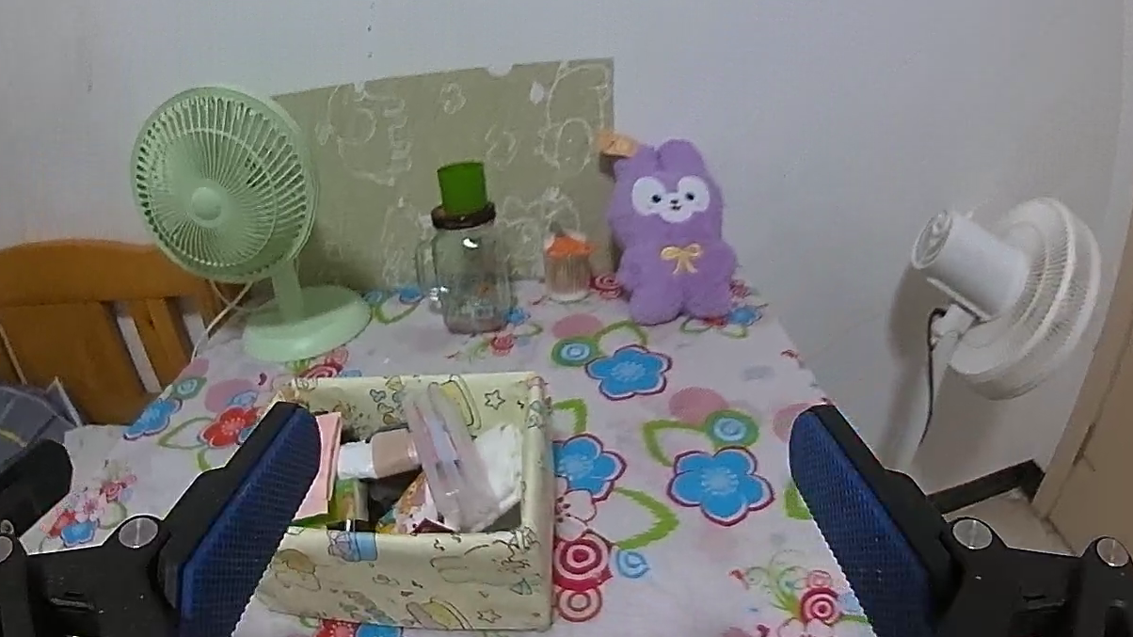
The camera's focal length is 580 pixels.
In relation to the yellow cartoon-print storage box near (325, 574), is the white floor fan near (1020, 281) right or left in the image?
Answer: Right
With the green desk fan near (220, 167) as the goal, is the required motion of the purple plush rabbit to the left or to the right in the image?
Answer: Left
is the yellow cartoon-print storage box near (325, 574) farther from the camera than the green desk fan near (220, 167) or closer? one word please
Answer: Closer
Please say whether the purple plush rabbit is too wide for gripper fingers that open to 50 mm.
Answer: Yep
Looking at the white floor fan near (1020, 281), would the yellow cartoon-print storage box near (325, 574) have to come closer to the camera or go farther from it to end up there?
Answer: Farther
